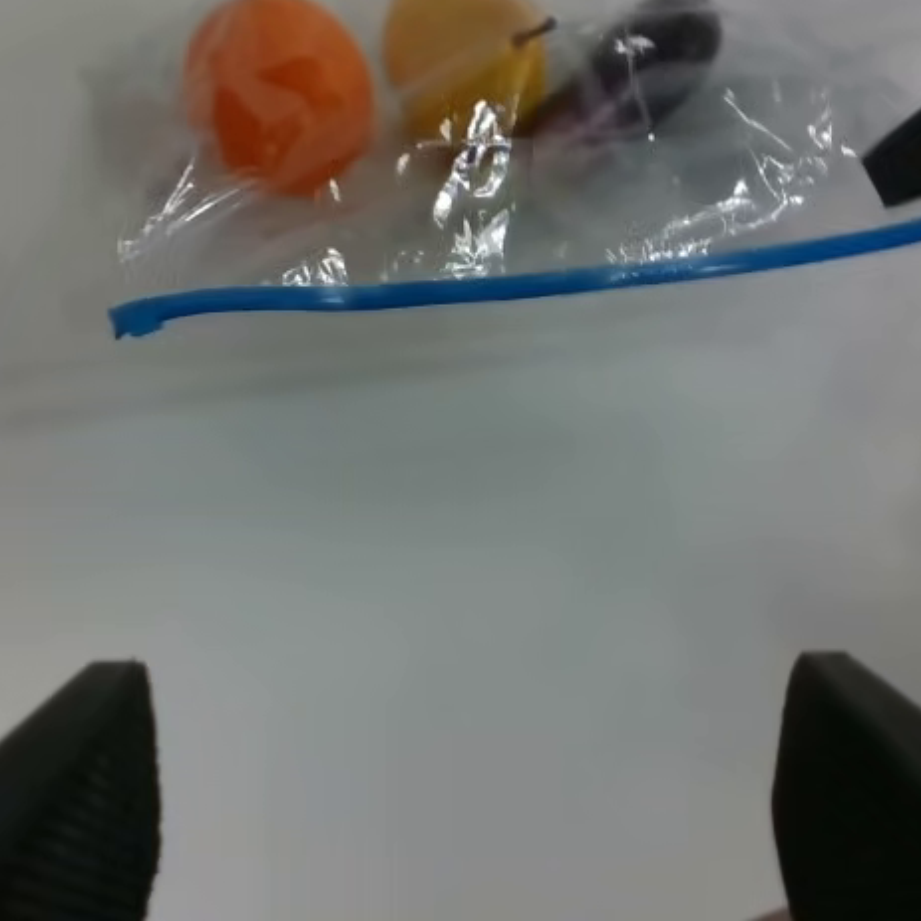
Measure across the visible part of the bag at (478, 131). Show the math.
Real size ≈ 36.9 cm
Opposite edges: (108, 167), (896, 91)
Size in pixels = √((896 − 108)² + (167 − 91)²) = 792 px
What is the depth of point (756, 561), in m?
0.442
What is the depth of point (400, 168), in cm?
49.0
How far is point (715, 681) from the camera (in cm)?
41.4
